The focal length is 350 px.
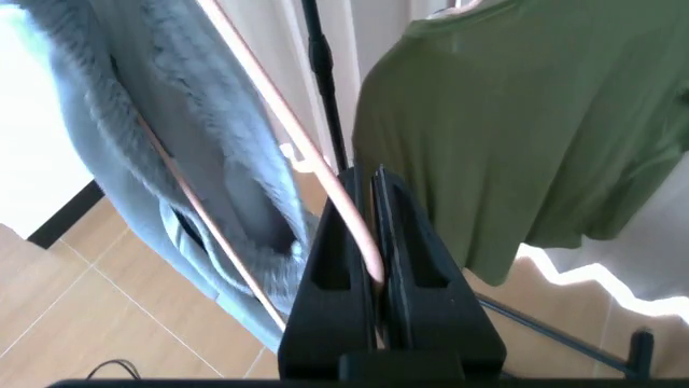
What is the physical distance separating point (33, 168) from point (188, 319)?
96.3 cm

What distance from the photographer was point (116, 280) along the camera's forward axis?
4.413ft

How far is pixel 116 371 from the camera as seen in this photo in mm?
1168

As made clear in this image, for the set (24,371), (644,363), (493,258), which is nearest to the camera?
(493,258)

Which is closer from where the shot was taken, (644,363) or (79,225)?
(644,363)

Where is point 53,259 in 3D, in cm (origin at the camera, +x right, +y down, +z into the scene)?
(-123.8, 26.8, 146.0)

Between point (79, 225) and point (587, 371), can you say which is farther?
point (79, 225)

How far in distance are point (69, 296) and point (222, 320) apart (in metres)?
0.682

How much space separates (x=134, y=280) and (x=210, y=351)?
17.97 inches

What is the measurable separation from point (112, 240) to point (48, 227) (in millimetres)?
325

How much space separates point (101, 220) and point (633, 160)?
1.804 metres

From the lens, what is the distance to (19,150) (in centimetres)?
137.7

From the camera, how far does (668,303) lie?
938mm

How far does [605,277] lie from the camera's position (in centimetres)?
97.7

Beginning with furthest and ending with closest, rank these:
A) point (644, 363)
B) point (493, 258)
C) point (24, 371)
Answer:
point (24, 371), point (644, 363), point (493, 258)

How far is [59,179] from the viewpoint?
4.994 ft

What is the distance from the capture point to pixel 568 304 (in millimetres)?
984

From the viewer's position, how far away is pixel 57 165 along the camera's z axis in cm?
149.5

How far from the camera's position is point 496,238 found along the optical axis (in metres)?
0.569

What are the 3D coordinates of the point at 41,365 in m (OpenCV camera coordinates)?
(-1.077, 0.603, 1.221)

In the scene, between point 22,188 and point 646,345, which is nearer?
point 646,345

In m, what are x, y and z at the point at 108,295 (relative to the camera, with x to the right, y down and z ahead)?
(-0.903, 0.382, 1.319)

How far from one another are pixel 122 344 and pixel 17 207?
795mm
